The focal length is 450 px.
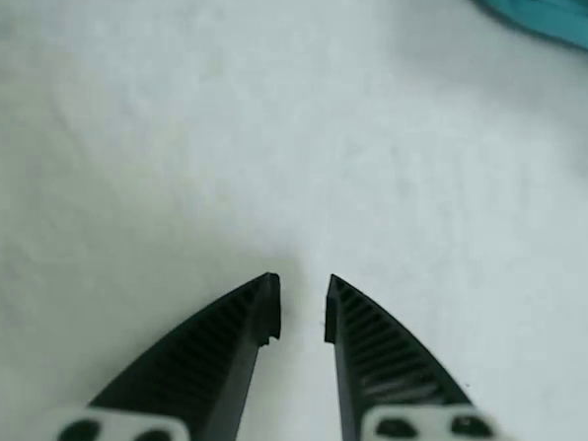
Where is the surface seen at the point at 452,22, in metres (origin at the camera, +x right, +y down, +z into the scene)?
(0.054, -0.067, 0.153)

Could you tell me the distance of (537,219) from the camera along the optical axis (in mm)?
152

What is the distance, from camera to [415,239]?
145mm

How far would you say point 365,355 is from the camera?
0.097m

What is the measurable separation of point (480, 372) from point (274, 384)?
66 mm

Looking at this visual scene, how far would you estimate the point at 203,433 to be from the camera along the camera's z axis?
7.8cm

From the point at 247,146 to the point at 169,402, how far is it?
3.14 inches

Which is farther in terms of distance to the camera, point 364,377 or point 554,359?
point 554,359

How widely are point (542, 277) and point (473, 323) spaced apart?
29 millimetres

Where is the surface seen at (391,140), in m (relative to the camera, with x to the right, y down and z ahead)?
(0.032, -0.026, 0.146)

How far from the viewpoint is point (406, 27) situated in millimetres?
150

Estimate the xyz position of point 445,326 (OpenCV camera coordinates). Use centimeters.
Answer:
(4.8, 3.4, 14.4)

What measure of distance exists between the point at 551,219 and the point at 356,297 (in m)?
0.081

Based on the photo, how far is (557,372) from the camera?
0.489 feet

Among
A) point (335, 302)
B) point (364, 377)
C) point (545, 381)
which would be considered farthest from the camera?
point (545, 381)

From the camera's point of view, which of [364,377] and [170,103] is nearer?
[364,377]

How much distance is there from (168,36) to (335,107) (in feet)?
0.185

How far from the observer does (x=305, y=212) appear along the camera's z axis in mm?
140

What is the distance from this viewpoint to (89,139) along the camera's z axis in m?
0.132

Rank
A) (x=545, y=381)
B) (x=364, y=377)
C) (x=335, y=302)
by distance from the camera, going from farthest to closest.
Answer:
1. (x=545, y=381)
2. (x=335, y=302)
3. (x=364, y=377)

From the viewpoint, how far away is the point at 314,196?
5.55 inches

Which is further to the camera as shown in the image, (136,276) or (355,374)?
(136,276)
